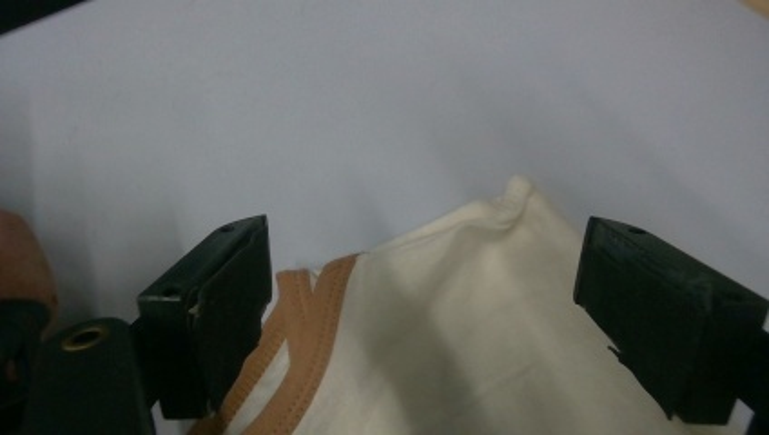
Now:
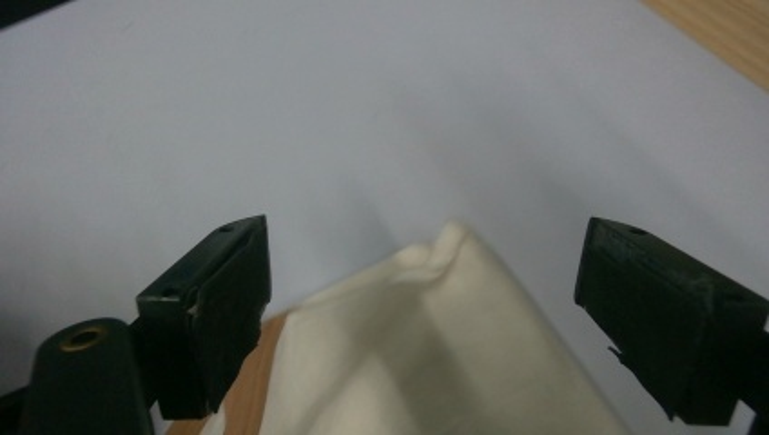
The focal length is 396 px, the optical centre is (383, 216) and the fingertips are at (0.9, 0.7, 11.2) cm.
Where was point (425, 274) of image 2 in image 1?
[493, 225]
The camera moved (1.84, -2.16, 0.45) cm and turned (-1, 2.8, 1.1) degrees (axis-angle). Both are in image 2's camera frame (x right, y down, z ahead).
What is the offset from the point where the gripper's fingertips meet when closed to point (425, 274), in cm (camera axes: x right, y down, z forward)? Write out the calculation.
Same point in image 1: (493, 225)
Lens distortion: small
Corrected for the turn = (493, 225) rotated by (1, -2.8, -1.1) degrees = (472, 216)
Shift in y = 216 − 274 = -58 px
Pixels from centre = 216 − 216 = 0 px
Depth = (focal length × move down − pixels from centre × move ahead) / shift = (396 × (-2.16) − 0 × 0.45) / (-58) = (-855.36 − 0) / (-58) = -855.36 / (-58) = 14.7 cm
Right of the camera = (x − centre x) × depth / focal length = (425 − 383) × 14.7 / 396 = 1.6 cm
Down from the camera = (y − centre y) × depth / focal length = (274 − 216) × 14.7 / 396 = 2.2 cm
Offset = (right, down, depth) − fingertips = (1.6, 2.2, 14.7) − (0.9, 0.7, 11.2) = (0.7, 1.5, 3.5) cm
Between the fingers? no
